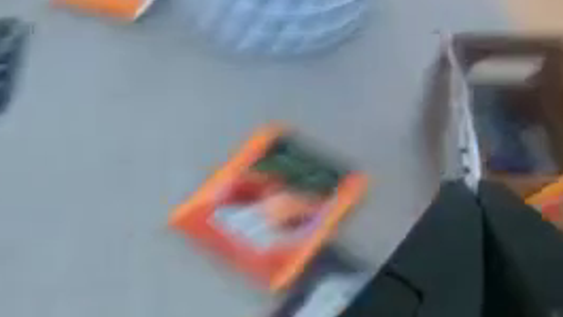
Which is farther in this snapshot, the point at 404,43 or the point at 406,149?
the point at 404,43

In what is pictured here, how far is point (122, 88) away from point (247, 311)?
0.507 feet

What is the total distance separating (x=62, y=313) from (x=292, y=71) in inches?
7.05

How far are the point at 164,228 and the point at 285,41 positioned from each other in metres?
0.131

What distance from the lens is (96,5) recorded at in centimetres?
43.8

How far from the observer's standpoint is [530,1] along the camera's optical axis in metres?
0.463

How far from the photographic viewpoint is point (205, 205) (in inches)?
13.54

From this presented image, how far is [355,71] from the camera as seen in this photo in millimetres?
411

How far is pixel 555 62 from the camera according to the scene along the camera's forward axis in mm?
338

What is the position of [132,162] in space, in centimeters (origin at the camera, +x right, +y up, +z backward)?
(-7.2, -0.1, -36.4)

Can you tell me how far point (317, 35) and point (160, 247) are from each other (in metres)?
0.155

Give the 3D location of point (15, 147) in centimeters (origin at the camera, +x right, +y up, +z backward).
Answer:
(-12.9, 0.6, -36.9)

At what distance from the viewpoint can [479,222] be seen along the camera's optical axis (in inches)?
3.42

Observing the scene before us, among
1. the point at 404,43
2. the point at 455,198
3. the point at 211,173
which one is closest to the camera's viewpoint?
the point at 455,198

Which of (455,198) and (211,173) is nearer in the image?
(455,198)

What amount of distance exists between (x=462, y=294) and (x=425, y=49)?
1.224ft

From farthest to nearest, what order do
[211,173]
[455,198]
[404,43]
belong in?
[404,43]
[211,173]
[455,198]

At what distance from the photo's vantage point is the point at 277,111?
38.8 centimetres

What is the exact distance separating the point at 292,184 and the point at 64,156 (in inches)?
4.46

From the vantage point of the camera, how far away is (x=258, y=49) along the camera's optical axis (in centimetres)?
40.4

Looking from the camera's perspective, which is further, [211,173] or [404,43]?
[404,43]

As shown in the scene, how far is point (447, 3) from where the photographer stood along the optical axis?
1.503 feet

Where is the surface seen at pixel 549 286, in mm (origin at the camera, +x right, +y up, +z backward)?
(28, -13, -69)
